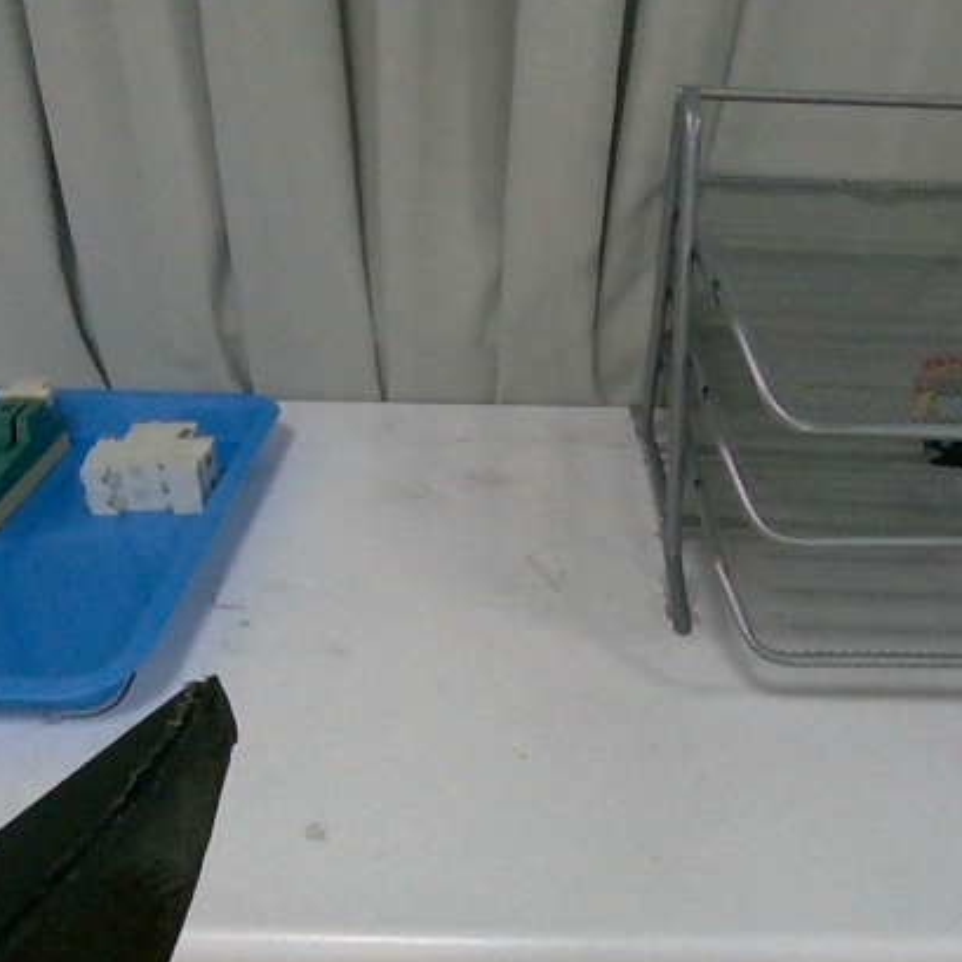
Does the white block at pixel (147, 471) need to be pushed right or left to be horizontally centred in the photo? right
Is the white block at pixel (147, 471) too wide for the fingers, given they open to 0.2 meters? no
